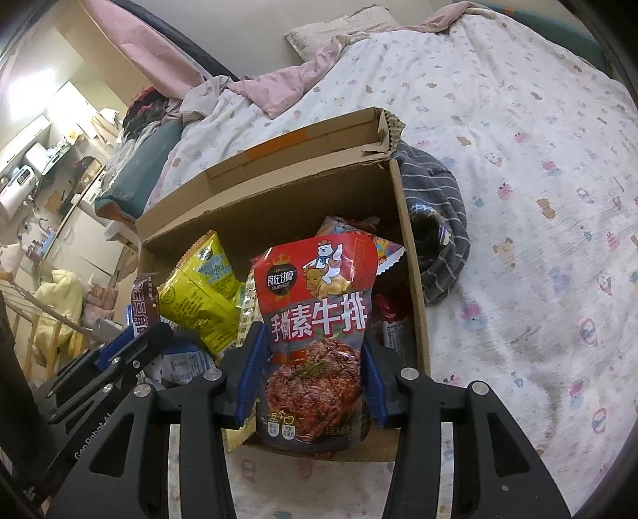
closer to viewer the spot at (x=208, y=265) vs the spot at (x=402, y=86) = spot at (x=208, y=265)
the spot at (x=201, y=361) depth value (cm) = 21
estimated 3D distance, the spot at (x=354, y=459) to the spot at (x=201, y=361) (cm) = 17
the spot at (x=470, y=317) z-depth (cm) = 18
